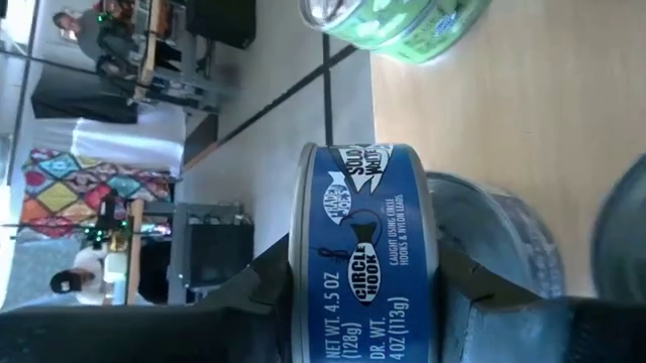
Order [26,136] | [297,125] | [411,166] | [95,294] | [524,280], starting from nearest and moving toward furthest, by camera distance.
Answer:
[411,166]
[524,280]
[297,125]
[95,294]
[26,136]

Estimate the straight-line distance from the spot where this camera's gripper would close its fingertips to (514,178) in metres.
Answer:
0.080

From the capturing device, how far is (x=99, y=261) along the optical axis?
2509mm

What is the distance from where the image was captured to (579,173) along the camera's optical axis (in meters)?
0.121

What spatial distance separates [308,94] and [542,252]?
215.6 centimetres

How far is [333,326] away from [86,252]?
3.155 m

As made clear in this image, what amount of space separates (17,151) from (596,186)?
495.4 centimetres

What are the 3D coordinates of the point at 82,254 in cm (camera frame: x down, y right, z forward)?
(55.3, -191.4, 255.2)

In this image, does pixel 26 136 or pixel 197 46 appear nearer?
pixel 197 46

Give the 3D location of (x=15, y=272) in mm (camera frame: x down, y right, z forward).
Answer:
(923, -3233, 3387)

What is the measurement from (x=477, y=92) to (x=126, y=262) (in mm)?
2816

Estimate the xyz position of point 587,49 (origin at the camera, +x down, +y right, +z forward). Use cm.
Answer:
(-5.1, 9.9, 12.2)

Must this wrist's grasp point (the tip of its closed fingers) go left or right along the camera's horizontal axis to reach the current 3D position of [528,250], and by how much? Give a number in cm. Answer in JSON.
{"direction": "right", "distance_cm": 6.0}

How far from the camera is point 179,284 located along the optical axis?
2555 mm

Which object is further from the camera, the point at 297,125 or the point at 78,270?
the point at 78,270

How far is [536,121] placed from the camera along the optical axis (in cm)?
13.4

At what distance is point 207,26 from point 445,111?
319.1 cm

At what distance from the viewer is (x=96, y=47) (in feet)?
10.095

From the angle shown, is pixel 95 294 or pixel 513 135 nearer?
pixel 513 135

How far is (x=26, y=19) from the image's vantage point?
320.8 centimetres

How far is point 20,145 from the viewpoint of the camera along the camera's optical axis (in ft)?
11.827

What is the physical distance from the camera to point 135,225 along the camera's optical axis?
242.1cm

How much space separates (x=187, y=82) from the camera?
9.915ft

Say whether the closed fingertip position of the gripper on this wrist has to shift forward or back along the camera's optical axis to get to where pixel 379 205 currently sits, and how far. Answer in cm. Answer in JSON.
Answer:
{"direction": "back", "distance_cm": 2.9}

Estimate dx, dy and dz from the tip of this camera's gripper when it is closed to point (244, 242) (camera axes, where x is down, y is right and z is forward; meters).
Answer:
(0.445, -0.653, 2.510)

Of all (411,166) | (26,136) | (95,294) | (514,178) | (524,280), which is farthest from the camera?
(26,136)

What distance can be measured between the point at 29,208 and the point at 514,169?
482.0 cm
